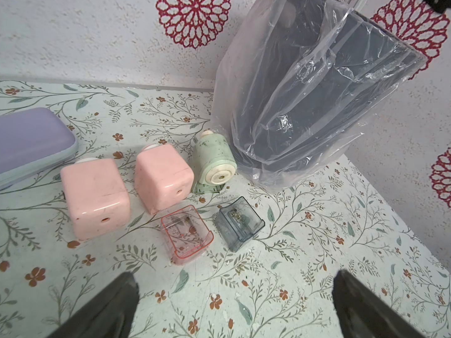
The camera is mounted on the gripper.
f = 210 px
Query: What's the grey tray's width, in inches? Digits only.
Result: 2.4
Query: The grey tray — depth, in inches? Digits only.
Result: 12.8
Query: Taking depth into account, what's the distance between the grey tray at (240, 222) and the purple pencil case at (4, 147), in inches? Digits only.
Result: 11.9
